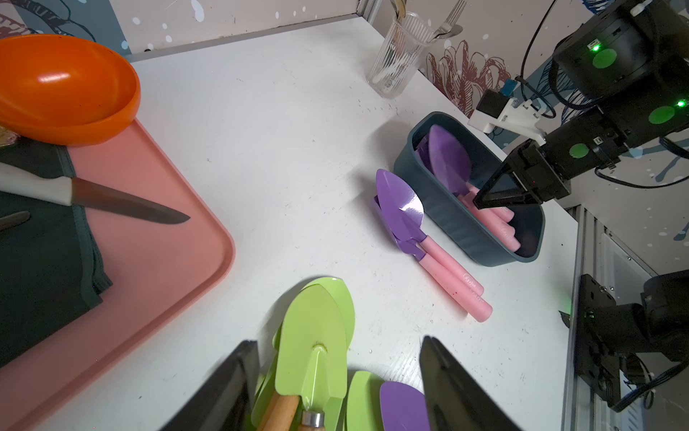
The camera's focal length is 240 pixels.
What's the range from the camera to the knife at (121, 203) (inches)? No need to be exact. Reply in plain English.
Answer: Along the camera's viewing axis, the knife at (121, 203) is 9 inches out.
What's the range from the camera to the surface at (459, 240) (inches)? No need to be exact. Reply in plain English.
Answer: The surface at (459, 240) lies at roughly 15 inches from the camera.
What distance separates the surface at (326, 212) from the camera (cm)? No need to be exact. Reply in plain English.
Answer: Seen from the camera, the surface at (326, 212) lies at a depth of 32 centimetres.
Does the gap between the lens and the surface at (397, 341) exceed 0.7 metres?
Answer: No.
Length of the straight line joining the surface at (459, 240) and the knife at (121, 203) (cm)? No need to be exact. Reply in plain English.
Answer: The 3D distance between the surface at (459, 240) and the knife at (121, 203) comes to 42 centimetres.
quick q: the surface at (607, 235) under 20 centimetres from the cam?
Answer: No.
